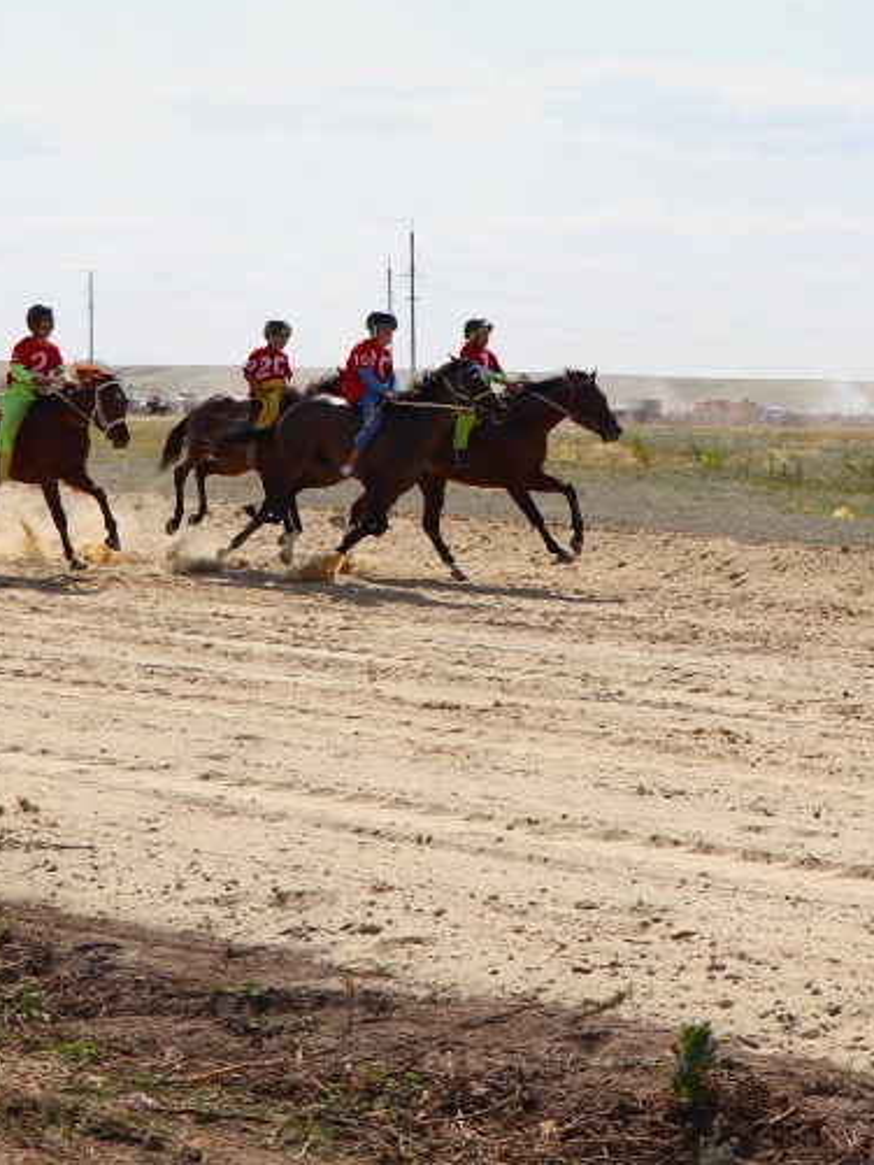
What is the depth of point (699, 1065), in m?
6.789
